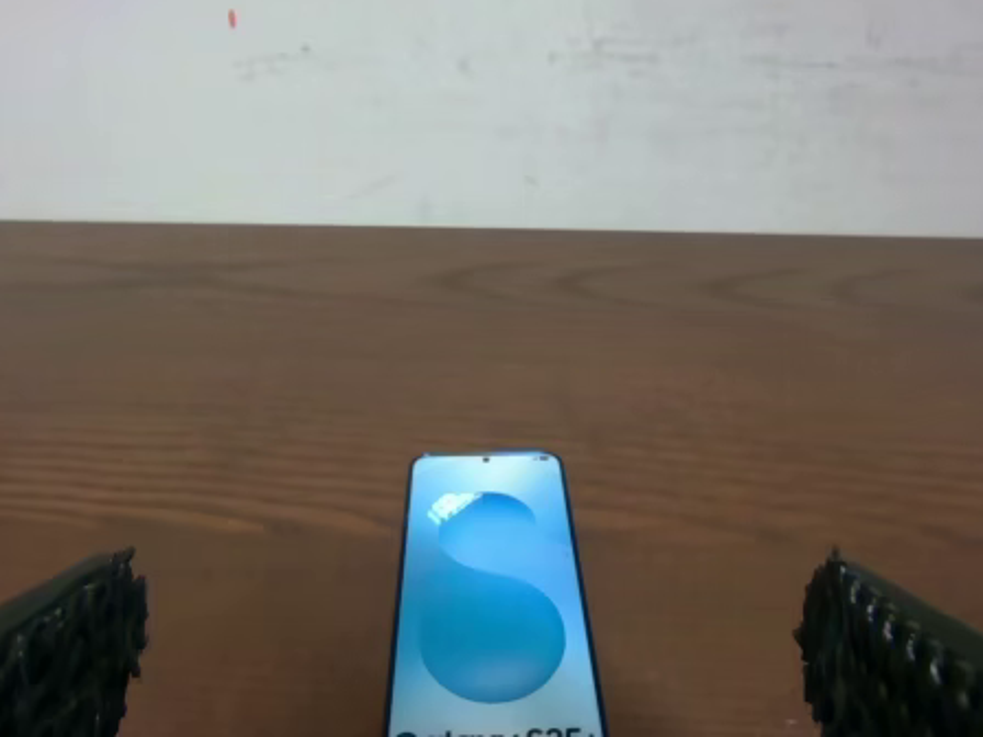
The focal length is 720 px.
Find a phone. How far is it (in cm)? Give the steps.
Position in the image: (490, 637)
Endpoints: (398, 593), (582, 593)
Size in the image = 582 − 398 = 184 px
Actual size ≈ 7.3 cm
Distance = focal length × actual size ÷ size in the image = 720 × 7.3 ÷ 184 = 28.6 cm
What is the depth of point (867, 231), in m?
0.600
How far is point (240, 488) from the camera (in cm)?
34.3
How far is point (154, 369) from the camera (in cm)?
42.7
